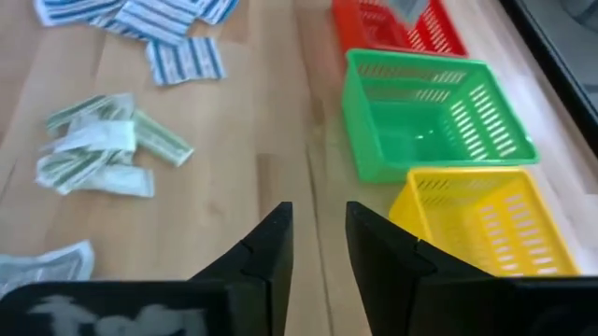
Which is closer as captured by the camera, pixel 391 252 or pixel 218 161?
pixel 391 252

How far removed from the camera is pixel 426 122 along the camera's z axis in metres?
0.324

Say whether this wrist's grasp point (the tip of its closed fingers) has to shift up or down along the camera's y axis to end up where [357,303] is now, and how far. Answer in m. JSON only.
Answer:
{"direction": "down", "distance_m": 0.081}

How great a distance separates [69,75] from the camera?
9.66 inches

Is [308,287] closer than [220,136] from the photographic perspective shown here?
Yes

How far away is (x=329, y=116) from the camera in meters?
0.291

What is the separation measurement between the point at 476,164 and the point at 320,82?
162 mm

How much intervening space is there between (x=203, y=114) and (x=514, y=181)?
262 mm

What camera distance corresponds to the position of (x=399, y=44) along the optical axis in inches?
14.66

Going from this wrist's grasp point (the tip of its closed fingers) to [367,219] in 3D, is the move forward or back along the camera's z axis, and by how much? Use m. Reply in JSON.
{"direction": "back", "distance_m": 0.021}

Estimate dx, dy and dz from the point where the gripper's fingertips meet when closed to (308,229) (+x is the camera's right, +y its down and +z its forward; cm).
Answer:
(-0.2, 3.1, 12.5)

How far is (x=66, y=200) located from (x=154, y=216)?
0.188ft

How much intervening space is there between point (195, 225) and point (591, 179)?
424mm

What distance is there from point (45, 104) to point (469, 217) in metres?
0.361

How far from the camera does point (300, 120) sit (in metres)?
0.280

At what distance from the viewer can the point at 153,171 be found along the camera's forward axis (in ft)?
0.740

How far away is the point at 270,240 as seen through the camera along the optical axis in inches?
2.93

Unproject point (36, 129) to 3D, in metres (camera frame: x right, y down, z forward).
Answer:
(-0.190, -0.026, 0.219)

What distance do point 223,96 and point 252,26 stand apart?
0.102m

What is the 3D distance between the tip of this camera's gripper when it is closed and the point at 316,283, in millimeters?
127

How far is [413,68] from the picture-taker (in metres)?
0.282

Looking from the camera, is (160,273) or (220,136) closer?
(160,273)

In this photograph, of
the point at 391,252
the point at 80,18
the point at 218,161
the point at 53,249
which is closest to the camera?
the point at 391,252

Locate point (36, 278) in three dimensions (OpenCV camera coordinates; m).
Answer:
(-0.150, 0.065, 0.172)

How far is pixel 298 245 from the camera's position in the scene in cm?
22.7

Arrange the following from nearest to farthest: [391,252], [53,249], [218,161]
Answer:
[391,252]
[53,249]
[218,161]

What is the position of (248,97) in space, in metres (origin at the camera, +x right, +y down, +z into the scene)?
(-0.046, -0.062, 0.278)
